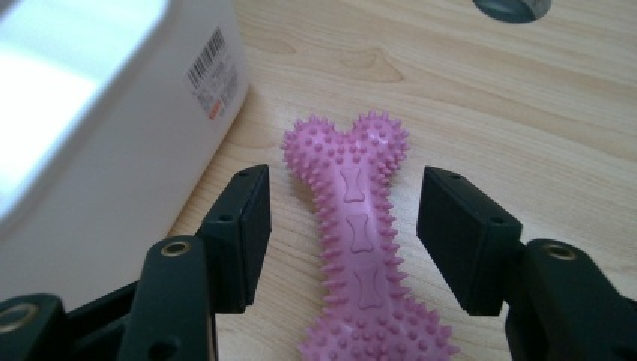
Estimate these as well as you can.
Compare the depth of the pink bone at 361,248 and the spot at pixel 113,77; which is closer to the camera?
spot at pixel 113,77
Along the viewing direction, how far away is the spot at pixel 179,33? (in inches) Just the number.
4
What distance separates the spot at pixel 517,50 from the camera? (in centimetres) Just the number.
20
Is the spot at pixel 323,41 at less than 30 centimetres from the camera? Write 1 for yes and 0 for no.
1
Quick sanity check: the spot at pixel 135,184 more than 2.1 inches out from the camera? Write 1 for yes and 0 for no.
1
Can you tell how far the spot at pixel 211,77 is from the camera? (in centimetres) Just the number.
13
